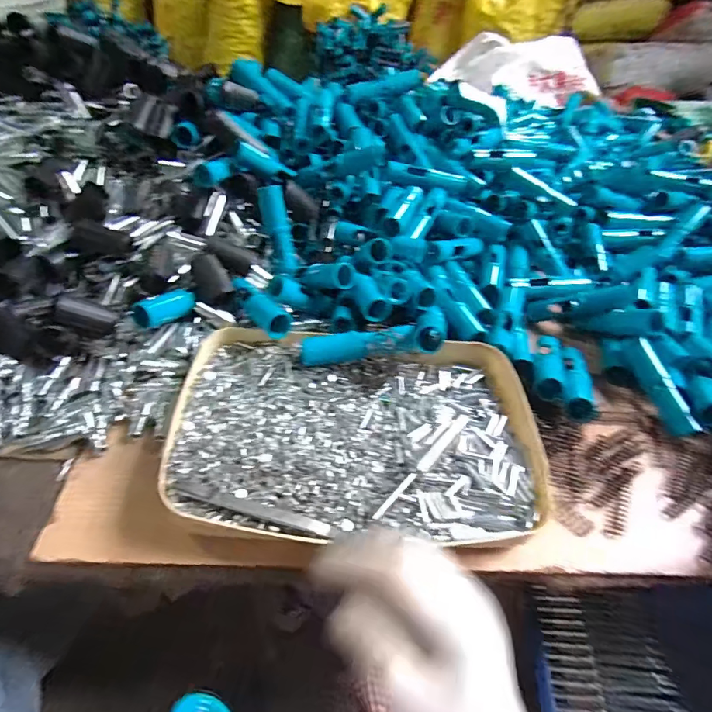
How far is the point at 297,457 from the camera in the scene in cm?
38.6

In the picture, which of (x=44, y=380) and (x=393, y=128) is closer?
(x=44, y=380)

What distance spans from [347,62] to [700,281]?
6.146ft

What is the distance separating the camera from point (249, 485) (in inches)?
14.29

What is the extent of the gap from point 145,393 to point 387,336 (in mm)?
258

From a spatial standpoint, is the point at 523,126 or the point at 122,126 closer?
the point at 122,126

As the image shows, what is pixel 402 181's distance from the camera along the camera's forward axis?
651mm

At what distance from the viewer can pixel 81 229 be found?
508 millimetres

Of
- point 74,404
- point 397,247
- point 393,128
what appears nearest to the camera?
point 74,404

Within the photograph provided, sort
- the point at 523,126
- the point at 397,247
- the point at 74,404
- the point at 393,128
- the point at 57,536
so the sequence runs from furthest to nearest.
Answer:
the point at 523,126
the point at 393,128
the point at 397,247
the point at 74,404
the point at 57,536

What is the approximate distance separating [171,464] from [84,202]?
0.426 meters

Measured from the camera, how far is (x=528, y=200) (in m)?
0.678

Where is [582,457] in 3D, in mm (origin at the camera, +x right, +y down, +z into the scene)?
(235, 105, 463)

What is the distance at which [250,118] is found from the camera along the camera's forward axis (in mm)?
658

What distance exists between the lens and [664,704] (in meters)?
0.503

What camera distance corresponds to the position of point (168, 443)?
1.237 ft

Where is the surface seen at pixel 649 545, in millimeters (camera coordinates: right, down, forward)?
(265, 171, 405)

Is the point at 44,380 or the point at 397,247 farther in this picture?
the point at 397,247

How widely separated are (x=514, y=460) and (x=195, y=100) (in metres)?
0.610

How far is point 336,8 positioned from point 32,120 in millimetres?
2153

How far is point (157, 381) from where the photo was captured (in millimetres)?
464

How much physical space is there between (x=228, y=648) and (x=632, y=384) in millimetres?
730

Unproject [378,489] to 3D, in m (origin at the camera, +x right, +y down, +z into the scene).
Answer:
(0.019, 0.114, 0.380)
